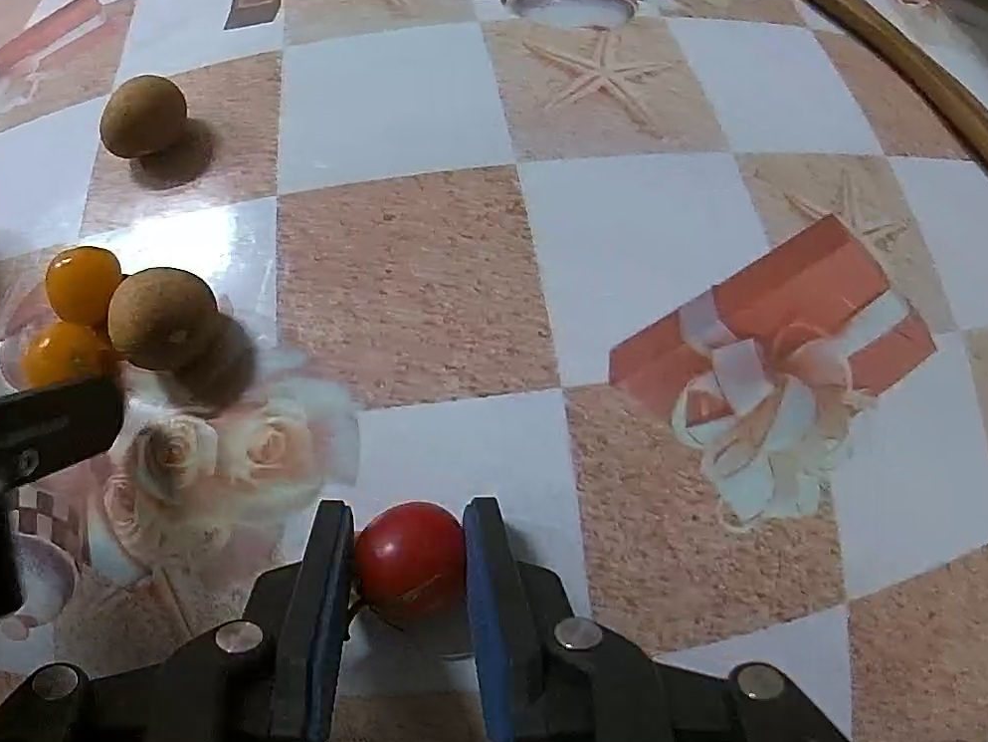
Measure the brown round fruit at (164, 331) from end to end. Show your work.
Real span ≈ 2.4 cm
Edge pixels: (164, 268), (164, 370)
Apparent span = 370 - 268 = 102 px
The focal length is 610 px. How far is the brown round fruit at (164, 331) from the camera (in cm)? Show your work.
Depth = focal length × real span / apparent span = 610 × 2.4 / 102 = 14.4 cm
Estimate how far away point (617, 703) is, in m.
0.063
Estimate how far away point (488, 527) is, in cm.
10.8
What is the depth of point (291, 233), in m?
0.159
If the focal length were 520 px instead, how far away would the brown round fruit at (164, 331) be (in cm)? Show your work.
Depth = focal length × real span / apparent span = 520 × 2.4 / 102 = 12.2 cm
